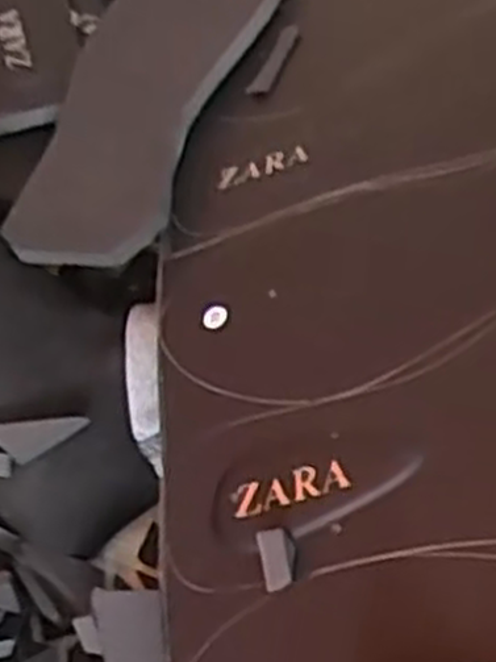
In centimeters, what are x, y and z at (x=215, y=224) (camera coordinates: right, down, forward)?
(-1.4, -4.7, 47.8)

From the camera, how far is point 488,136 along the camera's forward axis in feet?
1.404

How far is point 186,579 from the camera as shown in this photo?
0.375 meters

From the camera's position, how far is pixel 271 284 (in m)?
0.437

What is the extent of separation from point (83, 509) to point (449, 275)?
0.608 ft

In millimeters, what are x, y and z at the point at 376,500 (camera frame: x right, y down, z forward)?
(44, 58, 353)

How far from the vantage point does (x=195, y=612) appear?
366 mm

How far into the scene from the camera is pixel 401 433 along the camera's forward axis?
0.361m

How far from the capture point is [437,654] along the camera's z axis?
31.3cm

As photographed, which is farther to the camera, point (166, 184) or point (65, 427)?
point (166, 184)

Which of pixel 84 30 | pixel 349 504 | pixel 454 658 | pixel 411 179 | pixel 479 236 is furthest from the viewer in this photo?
pixel 84 30

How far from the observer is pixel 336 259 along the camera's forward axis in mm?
430

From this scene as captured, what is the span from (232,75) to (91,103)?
0.079 m

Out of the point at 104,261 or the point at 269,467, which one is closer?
the point at 269,467

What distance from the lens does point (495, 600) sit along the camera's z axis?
1.024 feet

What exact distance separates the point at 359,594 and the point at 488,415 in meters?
0.074

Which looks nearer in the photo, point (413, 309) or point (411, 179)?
point (413, 309)

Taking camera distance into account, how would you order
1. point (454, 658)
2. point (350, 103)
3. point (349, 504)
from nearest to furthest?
1. point (454, 658)
2. point (349, 504)
3. point (350, 103)

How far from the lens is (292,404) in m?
0.393

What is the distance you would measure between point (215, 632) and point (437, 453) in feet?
0.326

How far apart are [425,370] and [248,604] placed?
10.3cm

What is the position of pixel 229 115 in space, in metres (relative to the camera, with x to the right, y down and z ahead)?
(-0.008, -0.105, 0.526)

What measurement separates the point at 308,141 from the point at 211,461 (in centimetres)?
16.8
